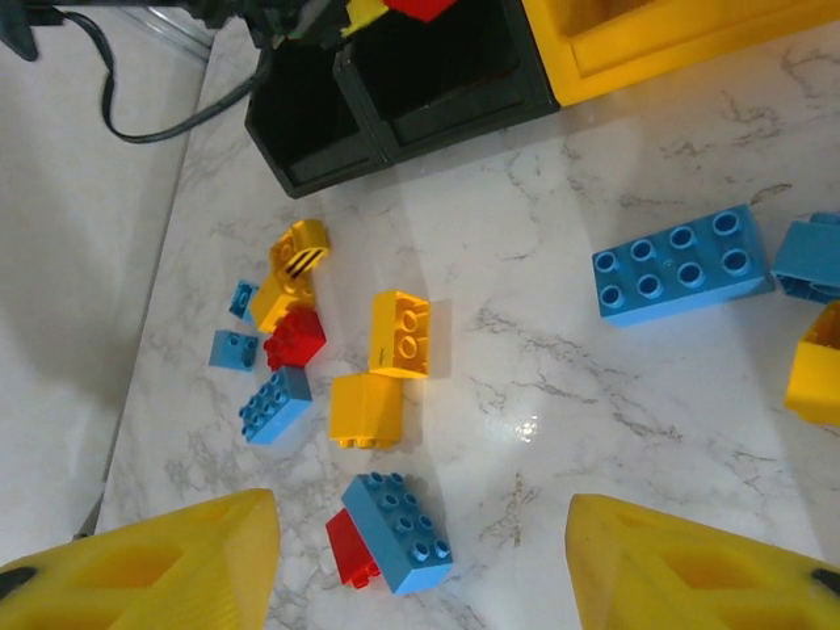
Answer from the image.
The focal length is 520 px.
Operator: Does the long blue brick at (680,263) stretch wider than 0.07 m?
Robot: no
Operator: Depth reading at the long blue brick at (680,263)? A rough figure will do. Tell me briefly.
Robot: It's about 0.21 m away.
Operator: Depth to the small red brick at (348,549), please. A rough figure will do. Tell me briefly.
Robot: 0.30 m.
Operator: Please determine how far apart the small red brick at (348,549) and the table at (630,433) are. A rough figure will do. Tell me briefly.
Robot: Somewhere around 0.18 m.
